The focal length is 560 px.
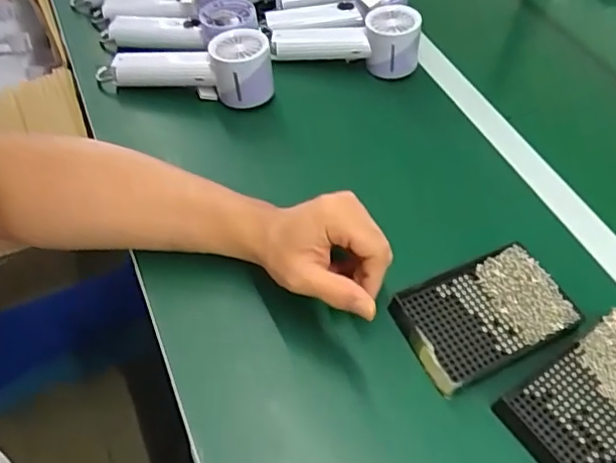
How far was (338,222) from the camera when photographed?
0.418 m

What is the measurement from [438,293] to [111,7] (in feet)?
1.666

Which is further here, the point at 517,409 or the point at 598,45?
the point at 598,45

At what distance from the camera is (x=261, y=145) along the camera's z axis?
25.33 inches

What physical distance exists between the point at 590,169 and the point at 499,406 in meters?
0.456

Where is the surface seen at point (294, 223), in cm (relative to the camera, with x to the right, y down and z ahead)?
(-1.0, -0.6, 43.0)

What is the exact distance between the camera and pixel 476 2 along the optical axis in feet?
3.702

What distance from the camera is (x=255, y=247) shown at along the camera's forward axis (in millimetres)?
449

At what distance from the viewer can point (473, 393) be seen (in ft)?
1.424

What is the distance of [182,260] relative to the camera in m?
0.480

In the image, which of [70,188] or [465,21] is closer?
[70,188]

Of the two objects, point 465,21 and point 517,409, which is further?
point 465,21

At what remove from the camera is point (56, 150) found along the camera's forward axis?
45.2cm

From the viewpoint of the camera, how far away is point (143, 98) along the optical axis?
62.4 centimetres

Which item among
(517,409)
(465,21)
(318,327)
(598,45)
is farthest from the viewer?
(465,21)

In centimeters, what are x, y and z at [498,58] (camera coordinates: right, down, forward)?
(42.2, -38.2, 124.0)

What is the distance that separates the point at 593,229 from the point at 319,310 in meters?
0.311

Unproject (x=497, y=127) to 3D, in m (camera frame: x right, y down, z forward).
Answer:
(0.225, -0.124, 0.666)

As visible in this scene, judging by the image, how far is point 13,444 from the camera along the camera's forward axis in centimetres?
52.9

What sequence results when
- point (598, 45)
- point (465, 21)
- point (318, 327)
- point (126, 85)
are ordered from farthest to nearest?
point (465, 21)
point (598, 45)
point (126, 85)
point (318, 327)

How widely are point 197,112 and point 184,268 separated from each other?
0.224m

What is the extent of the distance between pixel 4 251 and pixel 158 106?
0.220 meters

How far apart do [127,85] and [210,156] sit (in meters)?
0.120
